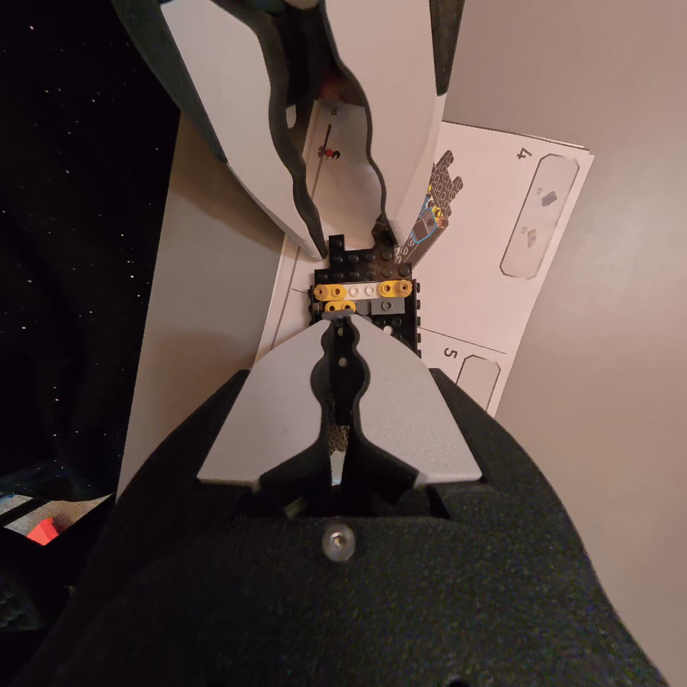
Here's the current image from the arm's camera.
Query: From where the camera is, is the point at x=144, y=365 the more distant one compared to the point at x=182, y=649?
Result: Yep
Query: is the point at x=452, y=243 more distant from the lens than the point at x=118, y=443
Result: Nope
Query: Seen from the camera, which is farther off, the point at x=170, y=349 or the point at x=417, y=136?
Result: The point at x=170, y=349
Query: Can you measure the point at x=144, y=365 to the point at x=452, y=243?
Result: 0.192 meters
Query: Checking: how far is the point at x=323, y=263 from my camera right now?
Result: 0.154 meters
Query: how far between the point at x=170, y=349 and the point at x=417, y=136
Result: 0.169 meters
